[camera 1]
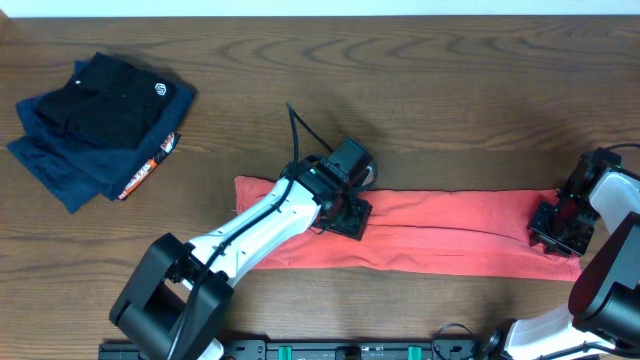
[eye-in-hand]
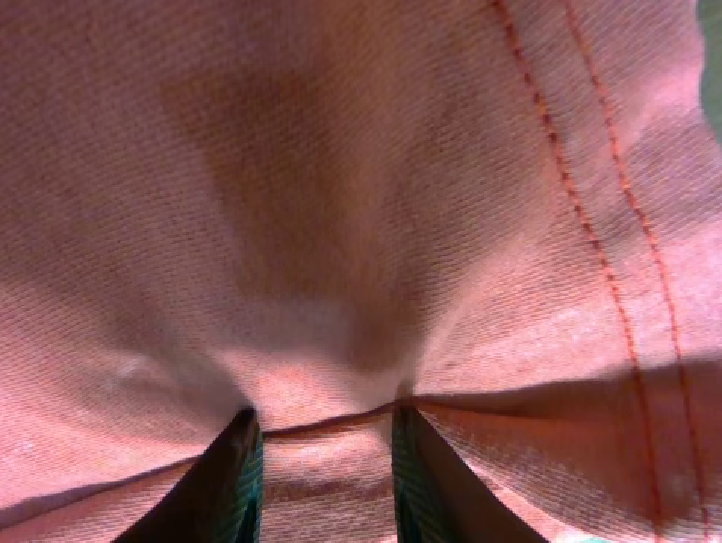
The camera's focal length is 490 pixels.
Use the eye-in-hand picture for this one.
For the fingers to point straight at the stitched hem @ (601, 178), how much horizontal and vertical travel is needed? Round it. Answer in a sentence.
Lining the jaws up with the stitched hem @ (601, 178) requires a translation of 0.04 m right and 0.05 m up.

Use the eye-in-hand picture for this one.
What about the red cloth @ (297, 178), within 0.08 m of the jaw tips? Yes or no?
yes

